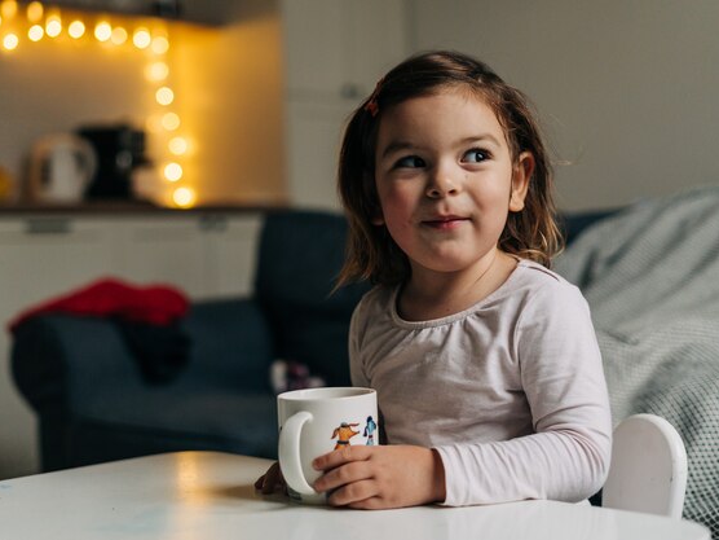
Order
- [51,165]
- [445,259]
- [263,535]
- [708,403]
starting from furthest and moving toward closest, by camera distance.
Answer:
[51,165] → [708,403] → [445,259] → [263,535]

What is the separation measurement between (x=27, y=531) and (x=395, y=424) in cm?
37

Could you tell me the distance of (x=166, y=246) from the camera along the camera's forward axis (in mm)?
4285

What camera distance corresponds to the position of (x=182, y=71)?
5.08 meters

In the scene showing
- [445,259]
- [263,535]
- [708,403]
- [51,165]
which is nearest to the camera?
[263,535]

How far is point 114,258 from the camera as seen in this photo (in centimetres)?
411

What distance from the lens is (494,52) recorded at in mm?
3856

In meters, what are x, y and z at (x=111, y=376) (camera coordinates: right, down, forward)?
(-0.61, 0.26, 2.69)

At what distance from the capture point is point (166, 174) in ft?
16.4

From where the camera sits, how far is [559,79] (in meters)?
3.65

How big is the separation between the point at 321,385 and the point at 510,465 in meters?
1.99

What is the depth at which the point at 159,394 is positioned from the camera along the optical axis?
2.73 m

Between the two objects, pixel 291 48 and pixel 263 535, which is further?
pixel 291 48

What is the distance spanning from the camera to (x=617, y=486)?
1005 millimetres

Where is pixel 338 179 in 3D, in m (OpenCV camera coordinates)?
(-0.02, -0.10, 1.18)

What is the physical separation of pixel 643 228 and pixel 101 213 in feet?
7.53

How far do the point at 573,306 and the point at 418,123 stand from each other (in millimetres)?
215

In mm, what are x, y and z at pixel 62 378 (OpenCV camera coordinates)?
(-712, 261, 2617)

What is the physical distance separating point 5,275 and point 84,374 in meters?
1.30

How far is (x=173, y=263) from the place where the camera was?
14.1 ft

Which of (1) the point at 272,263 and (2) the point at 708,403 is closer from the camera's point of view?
(2) the point at 708,403

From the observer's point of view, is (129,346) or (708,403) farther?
(129,346)

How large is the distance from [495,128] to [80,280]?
3198 millimetres
